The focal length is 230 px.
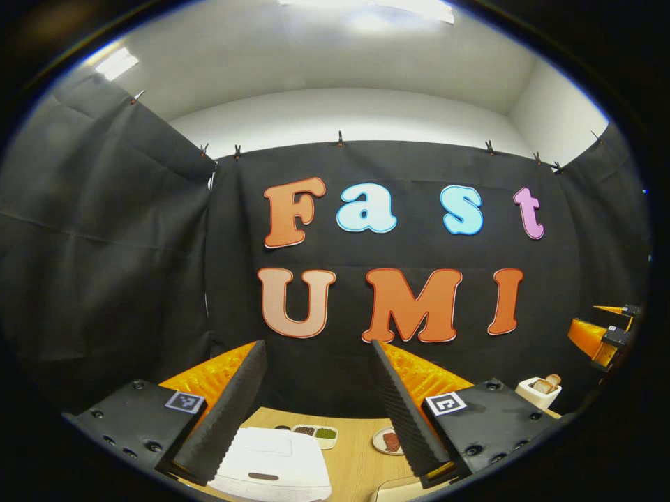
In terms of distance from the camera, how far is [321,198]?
93.6 centimetres

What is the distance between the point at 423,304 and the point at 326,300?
363mm

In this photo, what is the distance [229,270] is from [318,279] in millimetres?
413

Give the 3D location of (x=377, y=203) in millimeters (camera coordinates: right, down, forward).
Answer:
(178, -219, 888)

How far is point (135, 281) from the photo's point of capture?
0.501 m

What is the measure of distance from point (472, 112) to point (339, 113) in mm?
1389

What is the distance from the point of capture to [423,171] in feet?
2.949

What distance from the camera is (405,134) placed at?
1236mm

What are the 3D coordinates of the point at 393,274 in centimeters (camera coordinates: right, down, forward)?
(21.9, 9.7, 80.2)

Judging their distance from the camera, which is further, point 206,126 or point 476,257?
point 206,126

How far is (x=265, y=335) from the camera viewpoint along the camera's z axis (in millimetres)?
855

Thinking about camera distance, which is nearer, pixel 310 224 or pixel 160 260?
pixel 160 260

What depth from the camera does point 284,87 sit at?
4.739 ft

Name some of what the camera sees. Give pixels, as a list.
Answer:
- wooden table [352, 460]
- bread slice [546, 383]

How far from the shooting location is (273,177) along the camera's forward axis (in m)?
0.991

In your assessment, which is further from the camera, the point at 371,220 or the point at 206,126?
the point at 206,126

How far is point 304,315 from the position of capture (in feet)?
2.738

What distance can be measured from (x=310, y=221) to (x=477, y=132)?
5.032 feet
